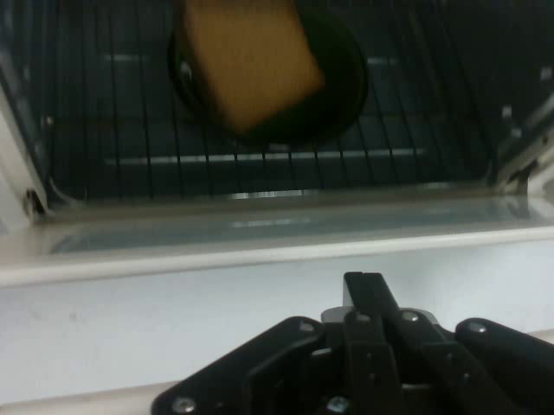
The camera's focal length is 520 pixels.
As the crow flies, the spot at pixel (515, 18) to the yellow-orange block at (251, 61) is 22.6cm.
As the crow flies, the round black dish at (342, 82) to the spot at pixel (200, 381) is 39.4cm.
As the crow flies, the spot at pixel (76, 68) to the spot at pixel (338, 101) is 24.8cm.
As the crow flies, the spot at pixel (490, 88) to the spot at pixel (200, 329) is 33.8cm.
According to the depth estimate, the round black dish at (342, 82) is 46.7cm from the camera.
